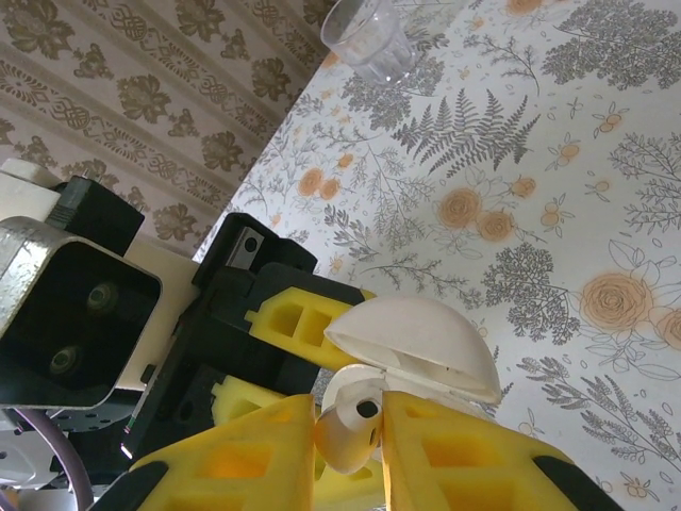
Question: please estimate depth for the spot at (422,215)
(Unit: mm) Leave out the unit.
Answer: 401

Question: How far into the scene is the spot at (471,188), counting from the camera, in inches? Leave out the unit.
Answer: 14.9

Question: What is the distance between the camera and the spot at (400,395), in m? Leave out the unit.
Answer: 0.087

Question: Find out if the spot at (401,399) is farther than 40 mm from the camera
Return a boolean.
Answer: true

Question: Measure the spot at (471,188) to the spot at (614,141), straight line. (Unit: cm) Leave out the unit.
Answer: 11.4

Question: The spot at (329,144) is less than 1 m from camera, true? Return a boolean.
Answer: true

